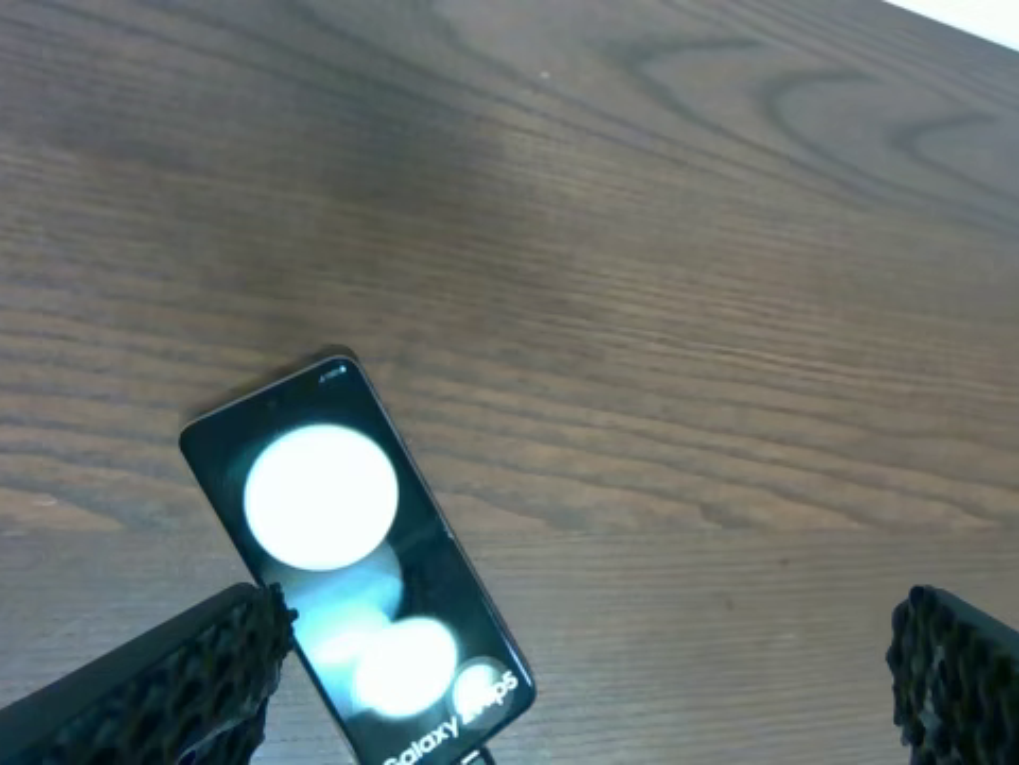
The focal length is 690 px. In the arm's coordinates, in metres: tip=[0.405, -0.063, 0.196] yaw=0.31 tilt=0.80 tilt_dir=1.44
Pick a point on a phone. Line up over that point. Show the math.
Phone: pixel (311, 479)
Where the gripper would land: (389, 581)
Error right in the picture ≈ -0.032 m
Error up in the picture ≈ 0.038 m
Picture right, in the arm's axes = (cos(yaw), sin(yaw)) = (cos(0.31), sin(0.31)) = (0.952, 0.305)
Picture up, in the arm's axes = (-sin(yaw), cos(yaw)) = (-0.305, 0.952)
Move = error right × picture right + error up × picture up = -0.032 × (0.952, 0.305) + 0.038 × (-0.305, 0.952) = (-0.042, 0.026) m
Target = tip + move = (0.405, -0.063) + (-0.042, 0.026) = (0.363, -0.037) m
Length of the move = √((-0.042)² + 0.026²) = 0.049 m
Lined up before moving (within 0.02 m)? 0.049 ≥ 0.02, so no
